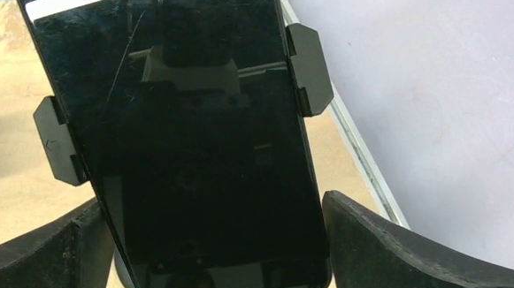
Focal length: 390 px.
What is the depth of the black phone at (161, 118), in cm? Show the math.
Physical size ≈ 6.7 cm
Endpoints: (75, 144), (293, 81)
Apparent size = sqrt((293 - 75)^2 + (144 - 81)^2) = 227 px
Distance = focal length * physical size / apparent size = 390 * 6.7 / 227 = 11.5 cm
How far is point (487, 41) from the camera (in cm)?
31.9
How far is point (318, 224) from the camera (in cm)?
12.7
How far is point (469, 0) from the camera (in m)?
0.324
